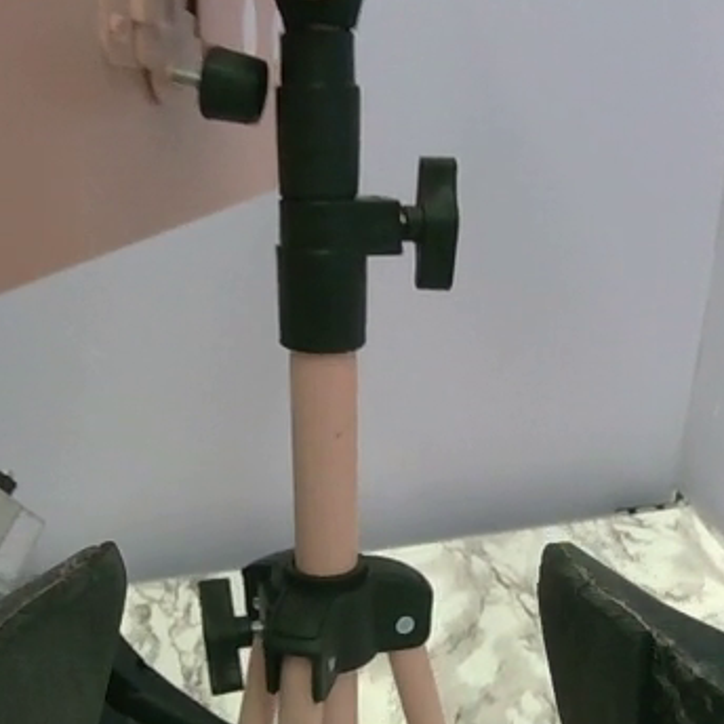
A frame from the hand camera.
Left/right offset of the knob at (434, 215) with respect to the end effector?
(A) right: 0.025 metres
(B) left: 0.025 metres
A
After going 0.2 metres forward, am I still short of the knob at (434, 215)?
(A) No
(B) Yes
A
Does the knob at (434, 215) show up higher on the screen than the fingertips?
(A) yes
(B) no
A
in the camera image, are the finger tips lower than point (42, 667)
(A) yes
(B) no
B
